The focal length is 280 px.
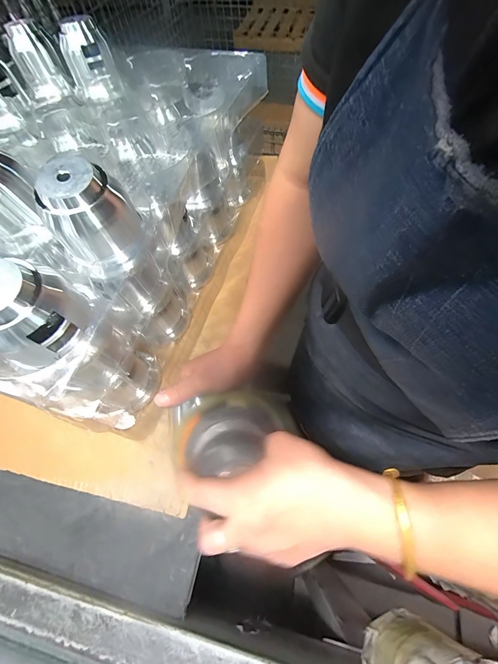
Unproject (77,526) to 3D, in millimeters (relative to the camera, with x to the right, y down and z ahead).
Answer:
(-204, 232, 332)

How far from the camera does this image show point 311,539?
18.8 cm

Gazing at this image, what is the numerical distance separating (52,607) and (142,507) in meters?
0.113

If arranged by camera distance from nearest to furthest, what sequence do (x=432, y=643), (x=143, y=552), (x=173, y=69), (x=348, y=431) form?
(x=432, y=643) → (x=143, y=552) → (x=348, y=431) → (x=173, y=69)

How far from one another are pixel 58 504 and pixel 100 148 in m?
0.486

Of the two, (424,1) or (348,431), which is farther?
(348,431)

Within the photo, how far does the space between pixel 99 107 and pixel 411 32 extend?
22.28 inches

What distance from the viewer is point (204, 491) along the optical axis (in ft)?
0.638

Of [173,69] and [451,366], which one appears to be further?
[173,69]

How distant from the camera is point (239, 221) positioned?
54.3cm

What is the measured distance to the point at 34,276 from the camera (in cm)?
20.9

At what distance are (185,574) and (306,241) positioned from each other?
38.0cm

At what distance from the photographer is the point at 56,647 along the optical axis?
27.2 centimetres

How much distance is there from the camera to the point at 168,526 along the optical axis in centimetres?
32.6

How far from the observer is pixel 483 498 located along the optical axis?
17.9 centimetres

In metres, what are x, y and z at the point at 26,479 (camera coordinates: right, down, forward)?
(-0.288, 0.191, 0.361)

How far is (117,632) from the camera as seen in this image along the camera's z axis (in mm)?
273

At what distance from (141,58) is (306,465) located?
0.654 meters

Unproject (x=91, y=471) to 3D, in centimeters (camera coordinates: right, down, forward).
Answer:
(-19.9, 17.7, 35.3)

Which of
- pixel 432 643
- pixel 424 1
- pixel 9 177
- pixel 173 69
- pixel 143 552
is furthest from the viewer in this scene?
pixel 173 69

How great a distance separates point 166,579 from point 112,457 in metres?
0.148

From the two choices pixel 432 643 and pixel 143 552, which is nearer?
pixel 432 643

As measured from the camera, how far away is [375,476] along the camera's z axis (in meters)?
0.188
